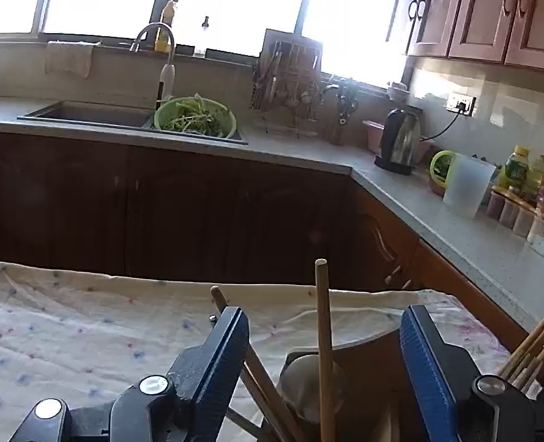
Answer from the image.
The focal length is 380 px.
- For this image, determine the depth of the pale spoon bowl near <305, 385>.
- The distance between the lens and the pale spoon bowl near <305, 385> is 0.19 meters.
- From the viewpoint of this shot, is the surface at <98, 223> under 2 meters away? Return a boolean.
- true
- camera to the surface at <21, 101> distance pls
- The surface at <21, 101> is at a depth of 1.29 meters.
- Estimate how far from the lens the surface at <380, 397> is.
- The range from the camera to the surface at <380, 397> is 0.22 meters.
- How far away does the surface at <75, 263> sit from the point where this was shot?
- The z-distance from the camera to the surface at <75, 263> is 1.19 meters.
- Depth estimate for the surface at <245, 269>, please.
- The z-distance from the camera to the surface at <245, 269> is 1.32 meters.
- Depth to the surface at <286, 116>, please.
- In camera coordinates, the surface at <286, 116> has a depth of 1.54 meters.
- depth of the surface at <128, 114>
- The surface at <128, 114> lies at roughly 1.43 meters from the camera.
